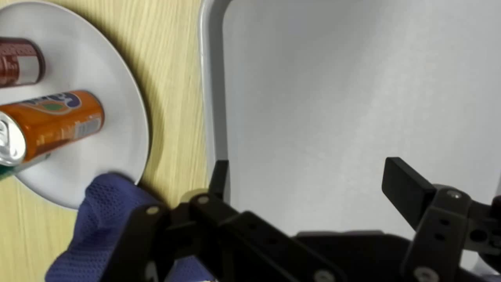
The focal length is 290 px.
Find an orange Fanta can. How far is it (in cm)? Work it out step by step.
Pixel: (45, 122)
Endpoints: (43, 96), (54, 149)
Size in the image = √((54 - 43)² + (149 - 96)²) = 54 px
True size ≈ 5.6 cm
Distance from the camera = focal length · true size / size in the image = 290 · 5.6 / 54 = 30.1 cm
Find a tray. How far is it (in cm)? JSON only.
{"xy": [350, 83], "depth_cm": 27.3}
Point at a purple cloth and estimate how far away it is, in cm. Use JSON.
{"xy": [114, 196], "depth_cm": 36.5}
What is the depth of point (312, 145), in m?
0.30
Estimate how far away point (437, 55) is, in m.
0.25
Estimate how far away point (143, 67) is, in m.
0.32
